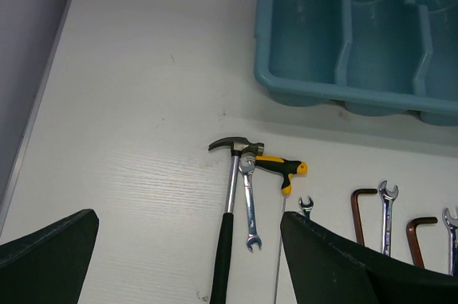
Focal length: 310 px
How much does the wrist need to advance for the fingertips to be even with the black-handled steel-headed hammer @ (224, 240) in mm?
123 millimetres
In the left-right direction, how far is the black-handled steel-headed hammer @ (224, 240) from the fingers in mm?
38 millimetres to the right
